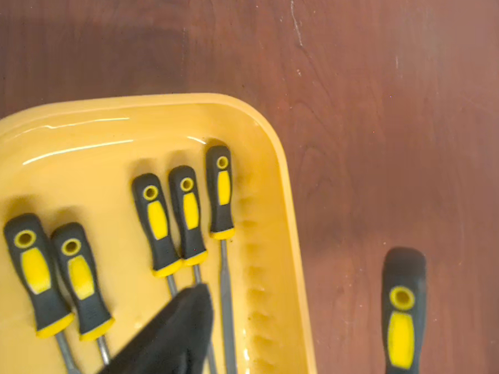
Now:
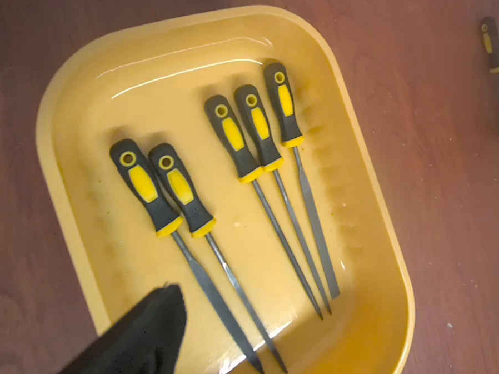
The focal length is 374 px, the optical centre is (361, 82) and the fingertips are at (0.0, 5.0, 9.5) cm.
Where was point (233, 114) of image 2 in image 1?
[163, 197]
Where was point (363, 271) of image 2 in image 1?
out of view
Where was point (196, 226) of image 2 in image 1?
[88, 327]
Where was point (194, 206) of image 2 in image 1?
[92, 302]
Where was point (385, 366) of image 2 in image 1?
out of view
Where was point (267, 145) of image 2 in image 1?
[193, 236]
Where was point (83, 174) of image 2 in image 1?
out of view
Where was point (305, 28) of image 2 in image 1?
[258, 120]
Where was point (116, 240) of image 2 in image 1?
out of view
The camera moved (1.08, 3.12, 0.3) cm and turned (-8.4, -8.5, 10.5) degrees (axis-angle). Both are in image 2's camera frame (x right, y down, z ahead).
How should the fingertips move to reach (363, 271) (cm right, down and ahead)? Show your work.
In image 1: out of view, so can't triangulate
Depth ≈ 29.0 cm
Right of the camera ≈ 0.2 cm
Down from the camera ≈ 13.7 cm
Offset = (right, down, depth) - fingertips = (0.2, 13.7, 29.0) - (0.0, 5.0, 9.5) = (0.2, 8.7, 19.5) cm
If I closed now, would that point be between the fingertips? no
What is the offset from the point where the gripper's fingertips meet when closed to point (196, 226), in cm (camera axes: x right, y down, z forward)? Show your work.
In image 1: (88, 327)
Lens distortion: small
Corrected for the turn = (88, 327) rotated by (8.4, 8.5, -10.5) degrees = (218, 273)
Shift in y = 273 - 226 = 47 px
Pixels from centre = 273 - 82 = 191 px
Depth = (focal length × move down - pixels from centre × move ahead) / shift = (374 × 3.12 - 191 × 0.3) / 47 = (1166.88 - 57.3) / 47 = 1109.58 / 47 = 23.6 cm
Right of the camera ≈ -10.4 cm
Down from the camera ≈ 8.5 cm
Offset = (right, down, depth) - fingertips = (-10.4, 8.5, 23.6) - (0.0, 5.0, 9.5) = (-10.4, 3.5, 14.1) cm
If I closed now, would that point be between the fingertips? no
